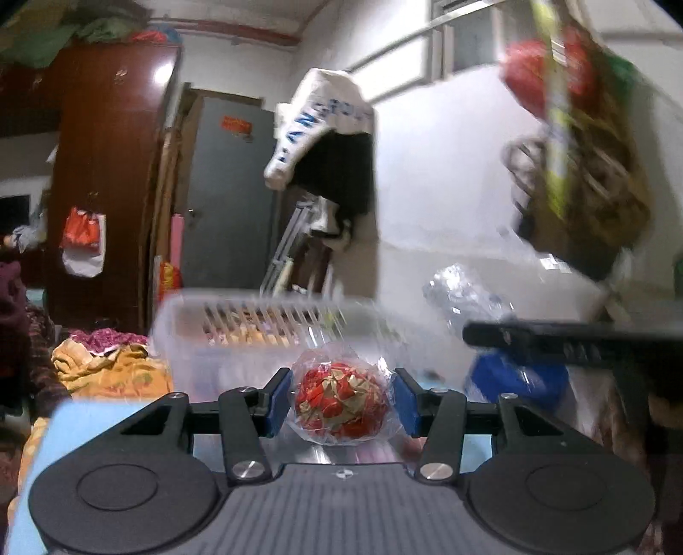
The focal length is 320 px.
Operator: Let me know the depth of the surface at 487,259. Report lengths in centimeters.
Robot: 84.9 cm
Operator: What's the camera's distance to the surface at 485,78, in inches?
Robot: 30.8 in
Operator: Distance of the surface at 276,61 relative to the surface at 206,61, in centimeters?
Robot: 68.0 cm
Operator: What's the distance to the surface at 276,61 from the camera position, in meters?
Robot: 2.344 m
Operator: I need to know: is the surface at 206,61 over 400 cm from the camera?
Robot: no
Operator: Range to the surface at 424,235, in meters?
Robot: 1.083 m
